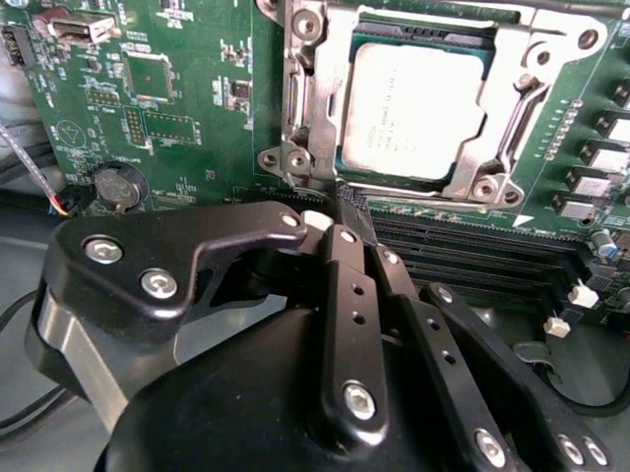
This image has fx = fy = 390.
Could you work out the distance between the surface at (79, 377) and the surface at (192, 148), in inches? Answer in JSON.
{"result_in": 4.1}
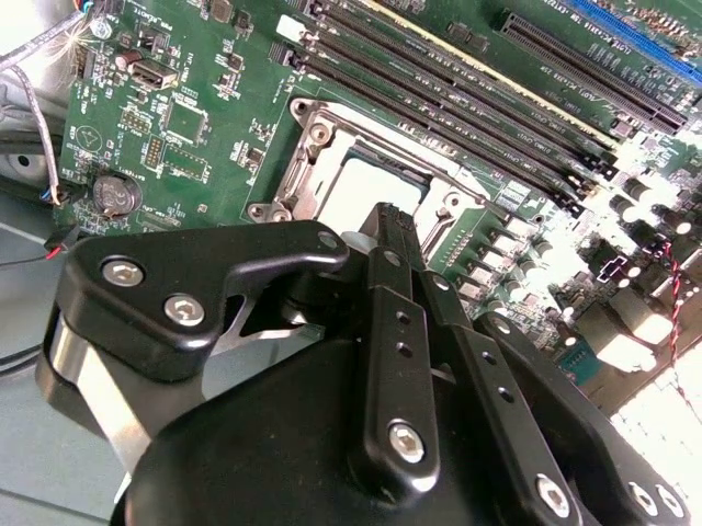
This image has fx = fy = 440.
Could you work out the distance between the surface at (98, 195) and the surface at (138, 202), in inches? Answer in JSON.
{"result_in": 0.7}
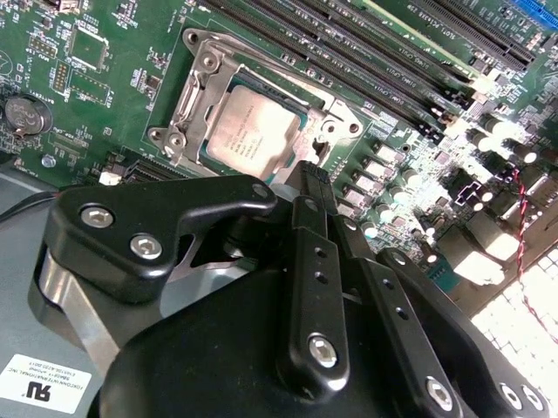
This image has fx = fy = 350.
Could you work out the distance between the surface at (87, 40) and the surface at (234, 238), in inches? Answer in JSON.
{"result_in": 5.3}
